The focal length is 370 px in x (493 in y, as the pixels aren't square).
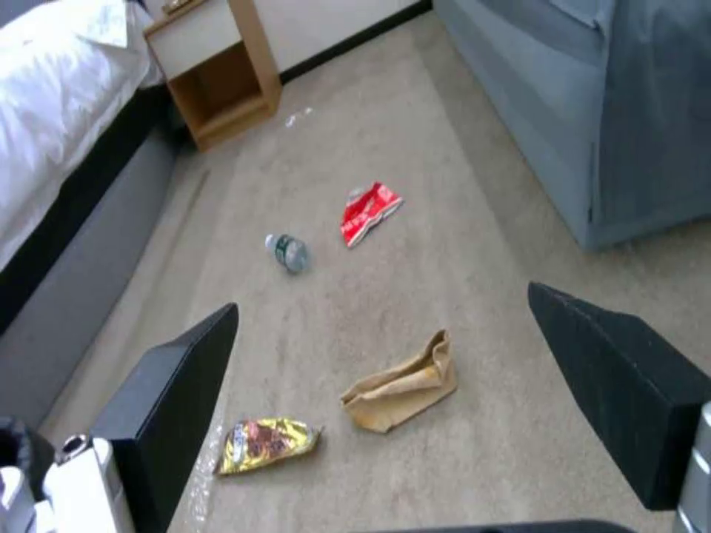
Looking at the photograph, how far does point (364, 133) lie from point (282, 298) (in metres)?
0.575

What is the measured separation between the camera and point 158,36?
4.894ft

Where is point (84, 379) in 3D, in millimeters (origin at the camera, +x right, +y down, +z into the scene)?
(-722, 233, 966)

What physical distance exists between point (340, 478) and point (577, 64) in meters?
0.550

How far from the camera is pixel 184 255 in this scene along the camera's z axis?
3.872 ft

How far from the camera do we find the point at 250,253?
1.039m

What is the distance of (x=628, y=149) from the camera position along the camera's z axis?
457 mm

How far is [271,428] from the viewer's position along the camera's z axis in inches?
25.09

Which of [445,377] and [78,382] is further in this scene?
[78,382]

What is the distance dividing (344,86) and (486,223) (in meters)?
1.004

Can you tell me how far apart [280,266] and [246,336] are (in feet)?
0.587

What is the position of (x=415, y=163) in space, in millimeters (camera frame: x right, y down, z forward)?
(164, -206, 1010)

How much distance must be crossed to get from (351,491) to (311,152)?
947 mm

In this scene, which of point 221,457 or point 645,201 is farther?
point 221,457

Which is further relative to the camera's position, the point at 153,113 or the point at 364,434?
the point at 153,113

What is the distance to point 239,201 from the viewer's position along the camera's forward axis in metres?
1.268

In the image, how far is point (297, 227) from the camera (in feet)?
3.376

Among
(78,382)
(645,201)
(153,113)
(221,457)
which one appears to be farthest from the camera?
(153,113)

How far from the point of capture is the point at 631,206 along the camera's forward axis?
49.5cm

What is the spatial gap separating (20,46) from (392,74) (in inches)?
48.48

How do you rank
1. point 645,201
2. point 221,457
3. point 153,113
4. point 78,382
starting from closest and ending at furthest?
point 645,201, point 221,457, point 78,382, point 153,113

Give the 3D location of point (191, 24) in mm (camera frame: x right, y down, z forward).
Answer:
(-668, -727, 1474)

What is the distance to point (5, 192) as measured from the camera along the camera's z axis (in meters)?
0.864
